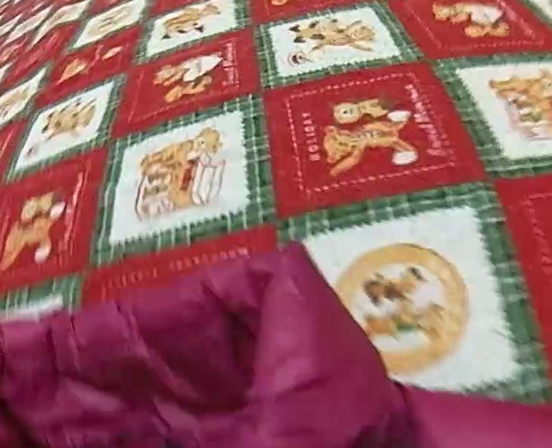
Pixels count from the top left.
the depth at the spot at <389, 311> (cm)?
approx. 16.5 cm

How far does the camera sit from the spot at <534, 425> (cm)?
approx. 11.1 cm

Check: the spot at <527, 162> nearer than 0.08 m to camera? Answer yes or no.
no

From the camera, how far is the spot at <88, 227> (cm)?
approx. 23.7 cm

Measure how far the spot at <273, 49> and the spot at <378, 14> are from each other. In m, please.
approx. 0.080 m

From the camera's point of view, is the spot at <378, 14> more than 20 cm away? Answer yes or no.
yes

